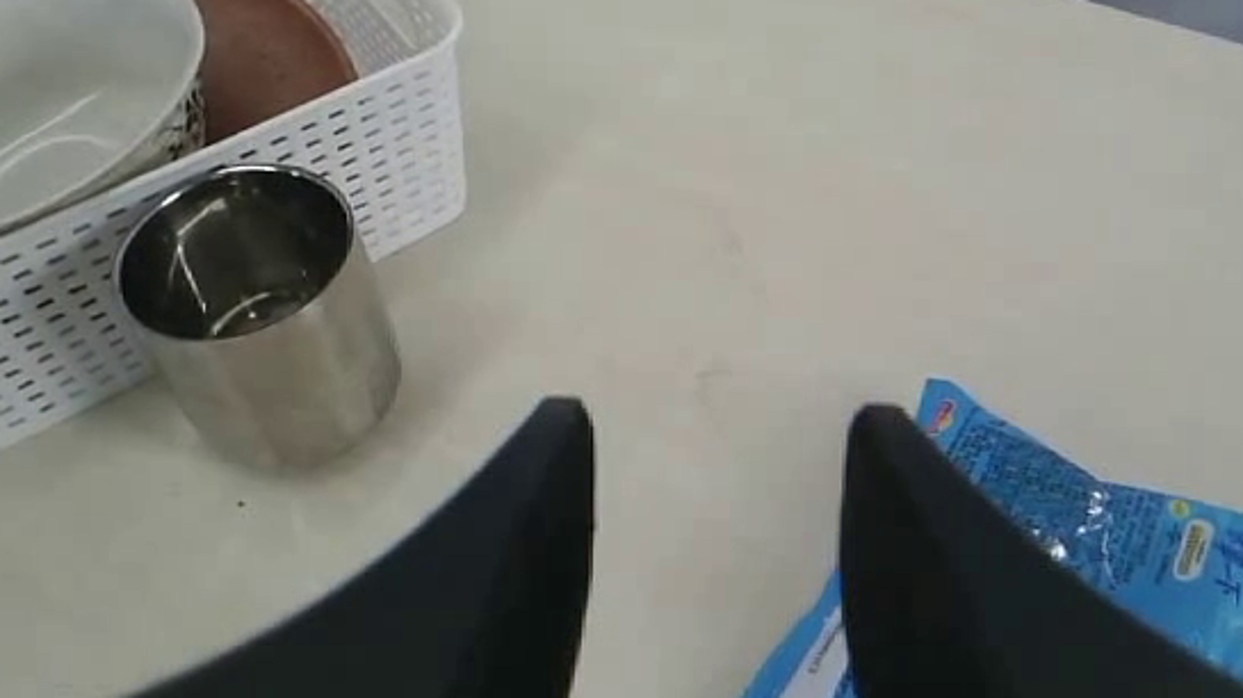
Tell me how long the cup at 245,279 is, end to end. 9.5 cm
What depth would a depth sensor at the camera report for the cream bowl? 40.7 cm
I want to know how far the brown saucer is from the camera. 43.4 cm
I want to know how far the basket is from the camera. 34.3 cm
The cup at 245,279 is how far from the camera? 34.9 cm
